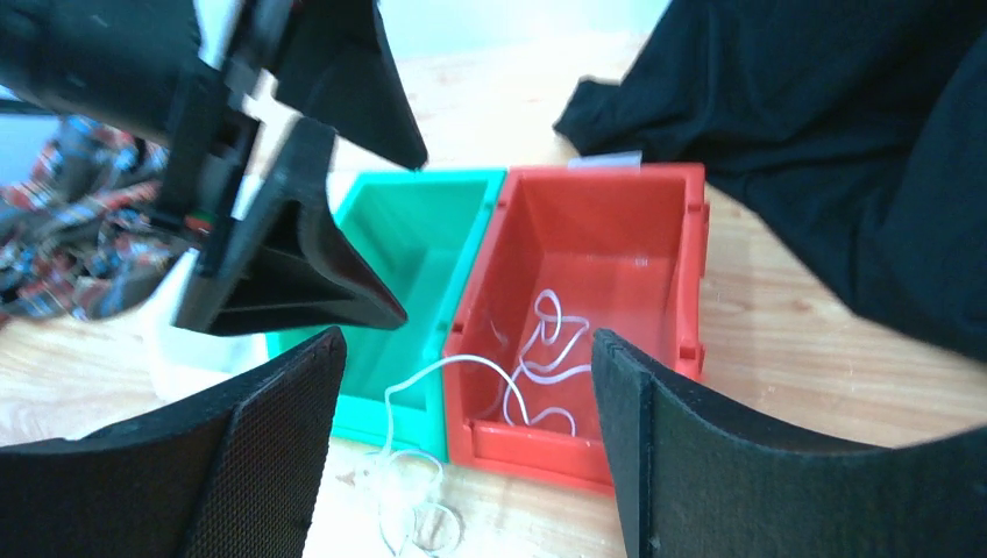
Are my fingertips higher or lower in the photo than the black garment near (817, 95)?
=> Lower
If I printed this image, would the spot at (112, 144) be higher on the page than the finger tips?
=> Yes
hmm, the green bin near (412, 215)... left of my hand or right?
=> Left
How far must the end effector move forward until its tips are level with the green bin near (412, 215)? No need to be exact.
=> 8 inches
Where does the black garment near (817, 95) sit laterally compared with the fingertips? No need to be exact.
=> 8 inches right
